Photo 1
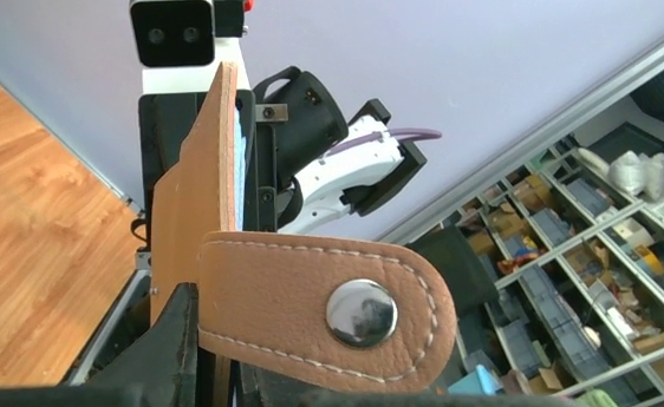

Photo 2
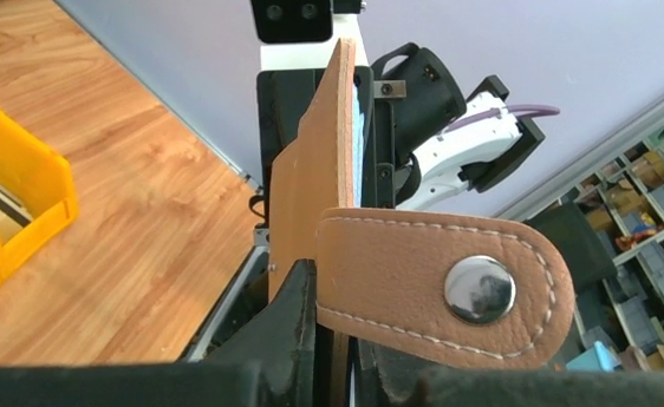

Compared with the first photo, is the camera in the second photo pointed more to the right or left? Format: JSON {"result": "left"}
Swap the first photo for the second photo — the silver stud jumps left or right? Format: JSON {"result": "right"}
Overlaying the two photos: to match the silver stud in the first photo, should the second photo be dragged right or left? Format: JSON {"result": "left"}
